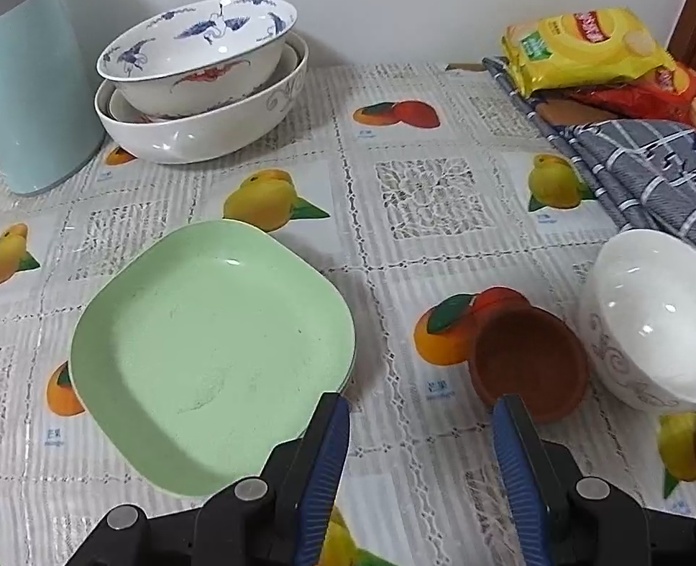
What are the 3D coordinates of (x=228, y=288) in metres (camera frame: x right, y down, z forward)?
(-0.074, 0.003, 0.265)

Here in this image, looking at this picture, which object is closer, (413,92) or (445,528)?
(445,528)

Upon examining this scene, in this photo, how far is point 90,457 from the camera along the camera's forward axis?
0.715ft

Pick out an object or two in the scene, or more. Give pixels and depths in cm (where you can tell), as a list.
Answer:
- jug [26, 82]
- green plate [213, 348]: 24.5 cm
- table [428, 197]: 33.6 cm
- nested patterned bowls [205, 82]: 29.3 cm

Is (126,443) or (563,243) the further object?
(563,243)

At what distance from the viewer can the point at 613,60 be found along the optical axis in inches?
14.02

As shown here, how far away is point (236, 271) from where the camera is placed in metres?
0.268

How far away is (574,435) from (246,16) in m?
0.458

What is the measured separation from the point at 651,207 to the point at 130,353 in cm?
38.1

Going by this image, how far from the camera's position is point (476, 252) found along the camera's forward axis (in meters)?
0.304

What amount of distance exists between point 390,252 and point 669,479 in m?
0.242

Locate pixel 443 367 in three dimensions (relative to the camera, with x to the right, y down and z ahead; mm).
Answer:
(56, 50, 252)

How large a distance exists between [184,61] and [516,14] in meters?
0.398

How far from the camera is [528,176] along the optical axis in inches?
13.79

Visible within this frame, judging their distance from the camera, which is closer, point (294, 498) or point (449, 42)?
point (294, 498)

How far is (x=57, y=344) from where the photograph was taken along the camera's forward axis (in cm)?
26.1

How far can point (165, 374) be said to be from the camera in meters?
0.235

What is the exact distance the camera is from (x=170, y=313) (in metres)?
0.255
